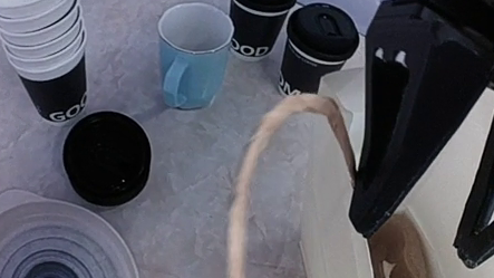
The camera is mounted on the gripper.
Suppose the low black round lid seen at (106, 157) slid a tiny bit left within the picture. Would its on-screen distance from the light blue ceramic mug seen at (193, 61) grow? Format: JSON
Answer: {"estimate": "yes"}
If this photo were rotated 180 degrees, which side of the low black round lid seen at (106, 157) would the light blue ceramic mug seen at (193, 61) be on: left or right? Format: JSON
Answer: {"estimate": "left"}
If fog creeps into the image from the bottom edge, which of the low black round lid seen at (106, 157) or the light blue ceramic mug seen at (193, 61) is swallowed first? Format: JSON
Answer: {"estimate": "the low black round lid"}
